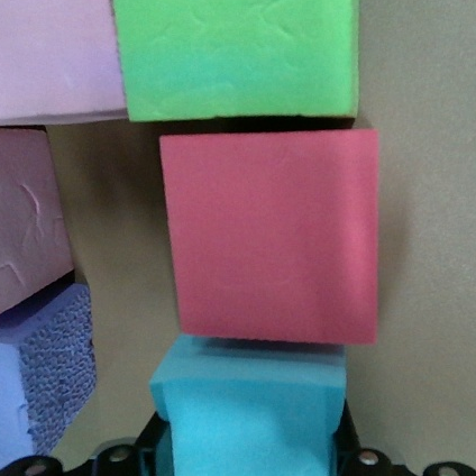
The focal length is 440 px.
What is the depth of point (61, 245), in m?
0.191
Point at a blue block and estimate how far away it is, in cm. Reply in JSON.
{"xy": [250, 409], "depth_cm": 13.5}
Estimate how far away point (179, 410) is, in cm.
13.6
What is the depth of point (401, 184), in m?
0.165
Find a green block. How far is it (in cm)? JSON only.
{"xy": [201, 55], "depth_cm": 10.7}
